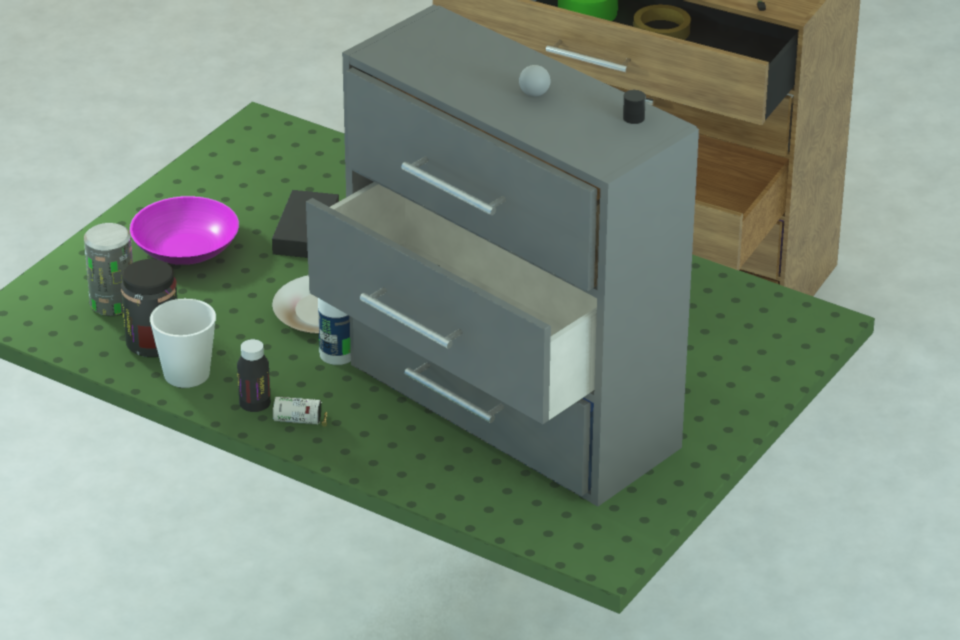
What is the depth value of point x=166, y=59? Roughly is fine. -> 618 cm
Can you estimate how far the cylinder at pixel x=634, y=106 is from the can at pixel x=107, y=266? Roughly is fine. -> 89 cm
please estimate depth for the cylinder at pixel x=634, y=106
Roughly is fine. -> 372 cm
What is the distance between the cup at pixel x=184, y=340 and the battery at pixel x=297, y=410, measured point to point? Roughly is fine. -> 18 cm
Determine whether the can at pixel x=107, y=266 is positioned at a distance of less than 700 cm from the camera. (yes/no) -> Yes
